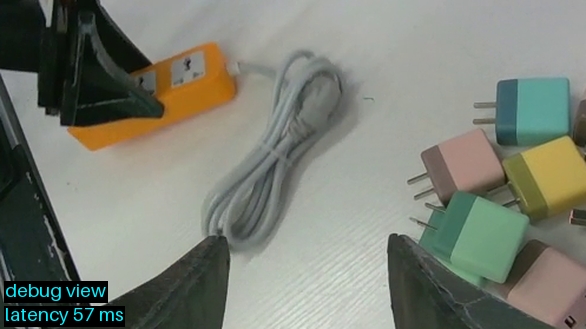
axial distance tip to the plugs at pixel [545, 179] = 12 cm
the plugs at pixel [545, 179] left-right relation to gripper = right
